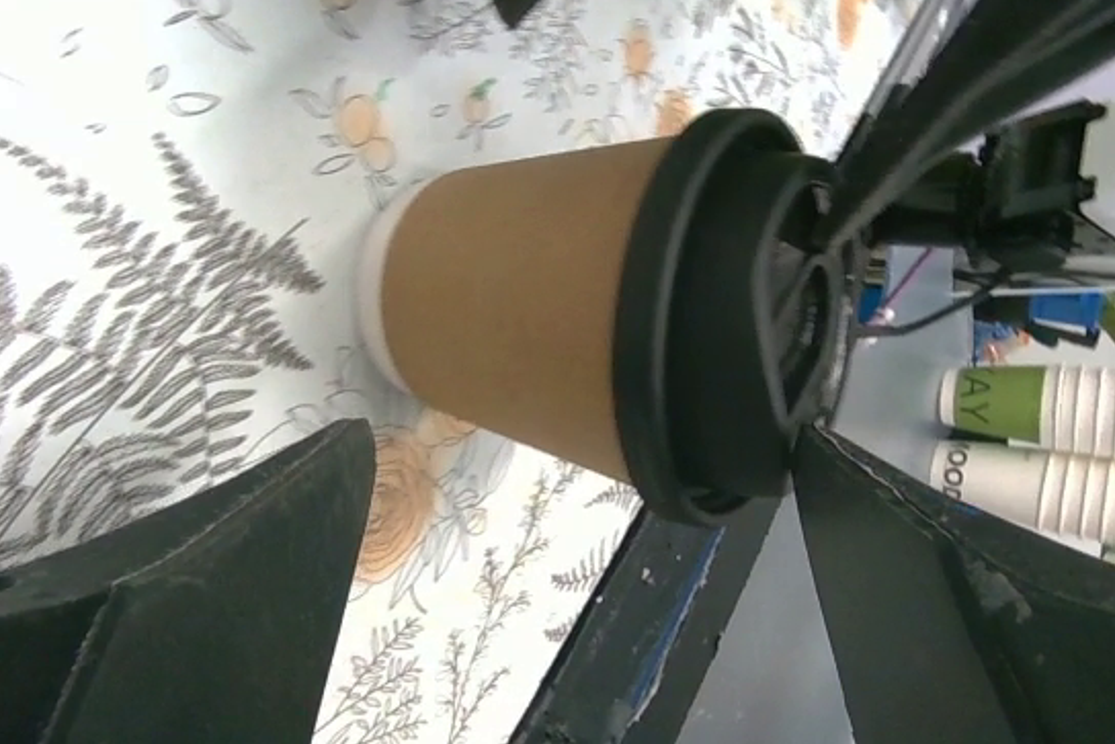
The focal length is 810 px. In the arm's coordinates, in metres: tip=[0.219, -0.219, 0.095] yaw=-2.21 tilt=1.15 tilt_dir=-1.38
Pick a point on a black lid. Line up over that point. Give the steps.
Black lid: at (736, 316)
Spot straight below the gripper: (583, 442)
Gap right in the image: about 0.004 m
Gap up in the image: about 0.024 m
Image right, in the arm's axes = (cos(yaw), sin(yaw)) = (cos(-2.21), sin(-2.21)) = (-0.597, -0.803)
Image up, in the arm's axes = (-sin(yaw), cos(yaw)) = (0.803, -0.597)
Move = gap right * image right + gap up * image up = 0.004 * (-0.597, -0.803) + 0.024 * (0.803, -0.597) = (0.017, -0.018) m
Goal = tip + move = (0.219, -0.219) + (0.017, -0.018) = (0.236, -0.237) m
Length of the move = sqrt(0.017^2 + (-0.018)^2) = 0.025 m
Lined up to begin with (within 0.02 m)? 0.025 >= 0.02, so no
